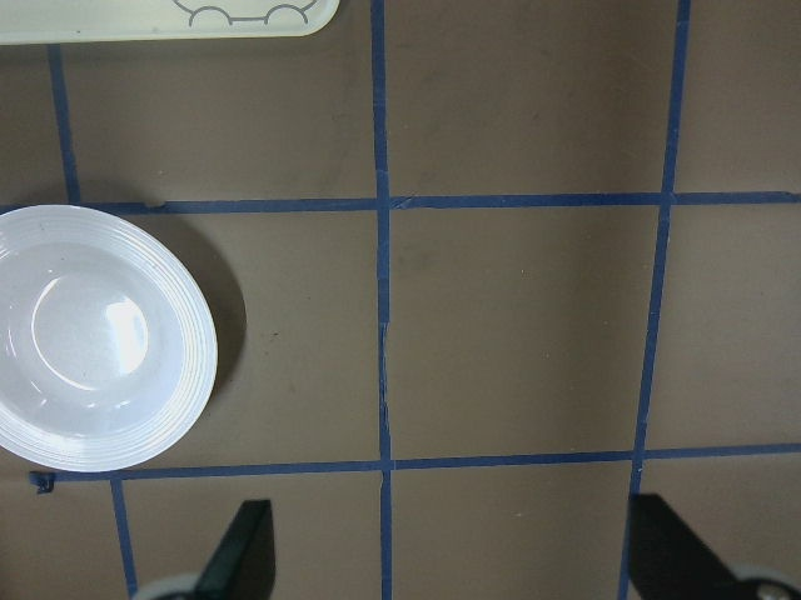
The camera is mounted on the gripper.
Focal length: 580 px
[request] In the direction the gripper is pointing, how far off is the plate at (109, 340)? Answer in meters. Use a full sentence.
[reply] The remaining forward travel before the fingers are even with the plate at (109, 340) is 0.326 m.
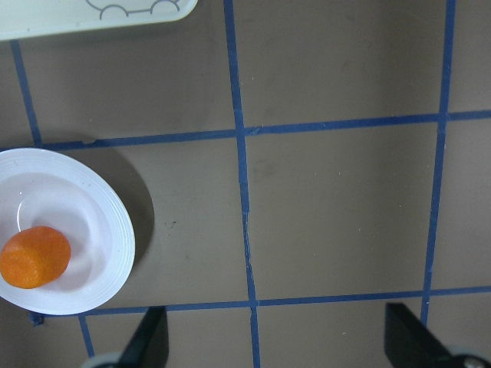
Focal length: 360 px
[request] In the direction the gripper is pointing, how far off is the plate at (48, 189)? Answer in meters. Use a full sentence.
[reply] The remaining forward travel before the fingers are even with the plate at (48, 189) is 0.279 m.
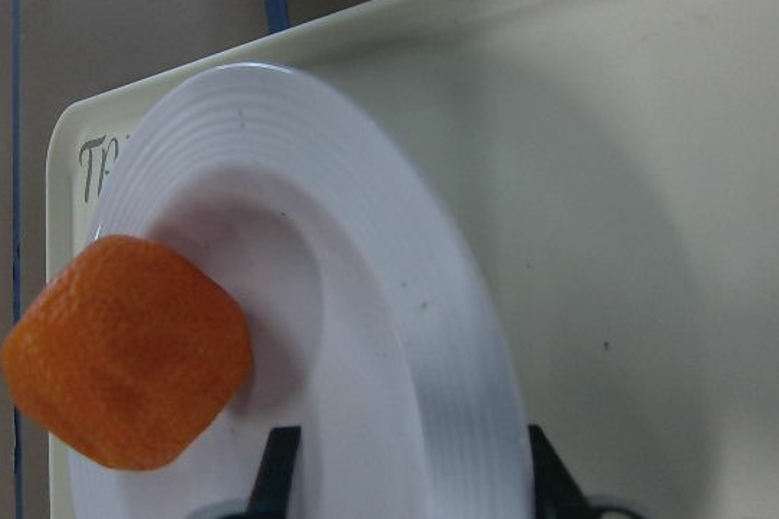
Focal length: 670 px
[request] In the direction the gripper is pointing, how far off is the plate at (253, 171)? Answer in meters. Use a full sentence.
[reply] The remaining forward travel before the fingers are even with the plate at (253, 171) is 0.018 m.
